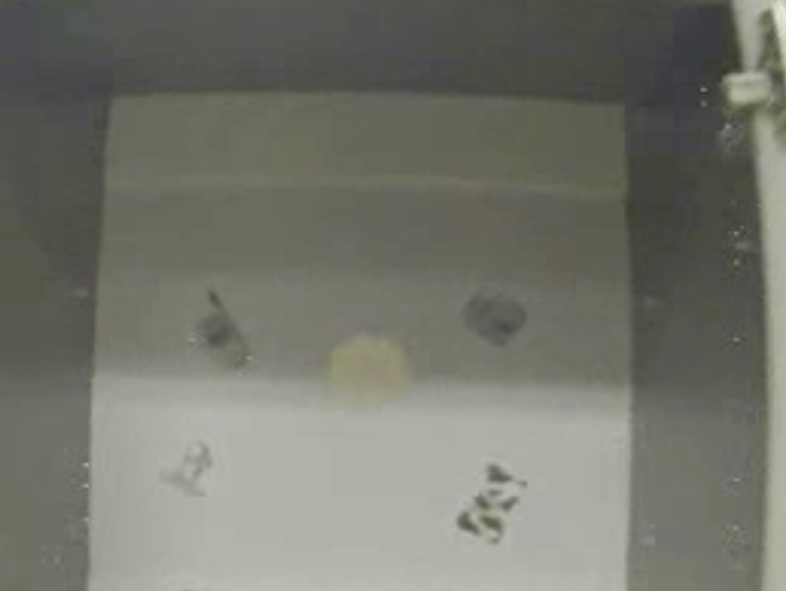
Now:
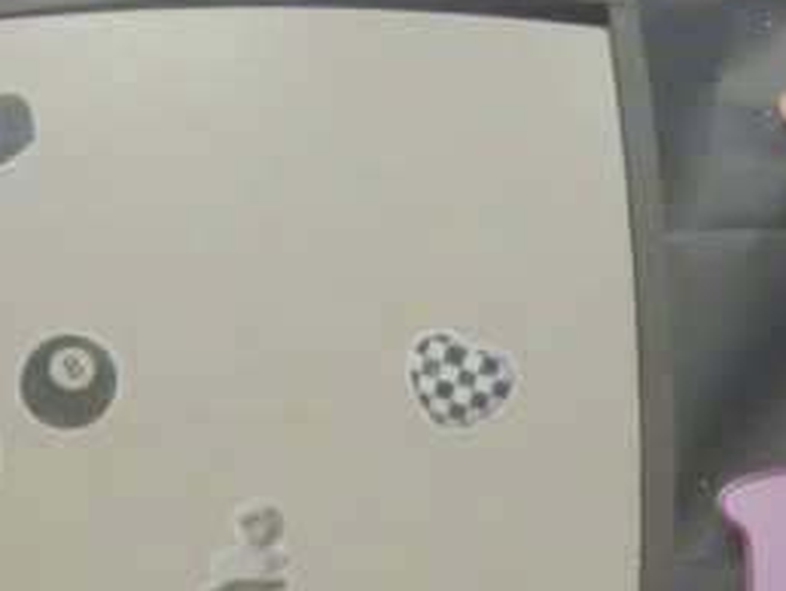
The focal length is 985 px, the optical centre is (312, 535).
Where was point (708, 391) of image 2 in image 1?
out of view
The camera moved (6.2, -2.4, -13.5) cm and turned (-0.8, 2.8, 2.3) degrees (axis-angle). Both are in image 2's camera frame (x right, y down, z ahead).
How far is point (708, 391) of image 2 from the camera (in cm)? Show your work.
In image 1: out of view, so can't triangulate
Depth by eye ≈ 101.6 cm
